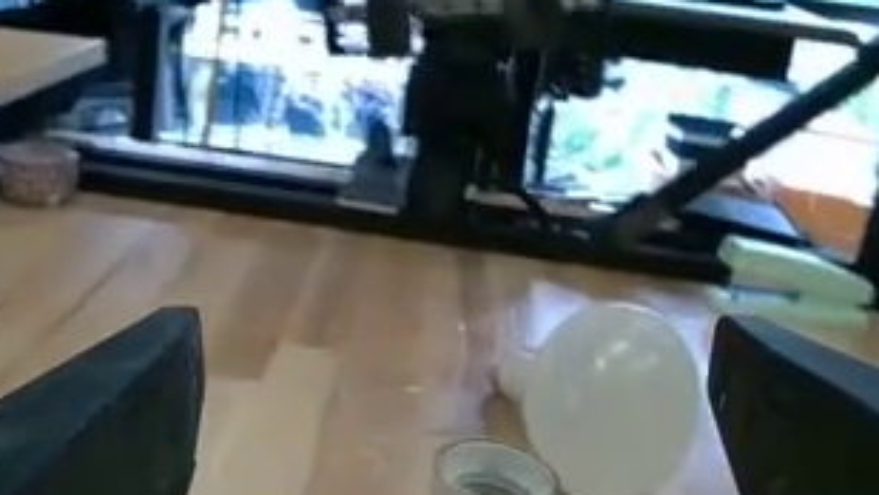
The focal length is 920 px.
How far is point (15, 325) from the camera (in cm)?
56.4
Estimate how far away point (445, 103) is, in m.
0.752
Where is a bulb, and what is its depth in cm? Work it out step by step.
Pixel: (607, 394)
Edges: (562, 322), (664, 482)
Size in pixels = √((664 - 562)² + (482 - 322)²) = 190 px
Physical size ≈ 9.6 cm
Depth = focal length · physical size / size in pixels = 920 · 9.6 / 190 = 46.5 cm
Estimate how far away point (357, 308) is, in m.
0.662
